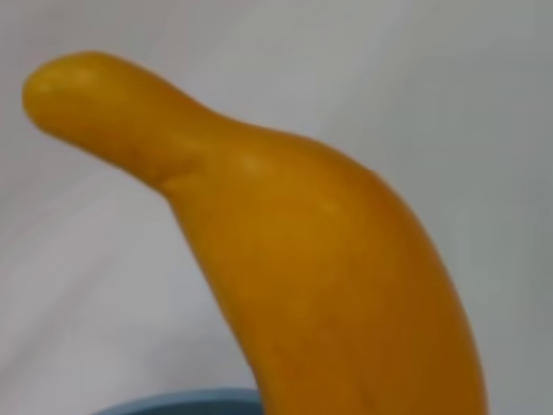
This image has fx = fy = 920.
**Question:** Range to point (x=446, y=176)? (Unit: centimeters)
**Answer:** Around 33.1 centimeters.

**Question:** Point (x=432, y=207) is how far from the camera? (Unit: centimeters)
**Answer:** Around 32.4 centimeters.

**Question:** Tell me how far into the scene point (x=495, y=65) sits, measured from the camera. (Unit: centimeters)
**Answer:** Around 35.8 centimeters.

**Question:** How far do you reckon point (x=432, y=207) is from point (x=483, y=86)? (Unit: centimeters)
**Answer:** Around 6.0 centimeters.

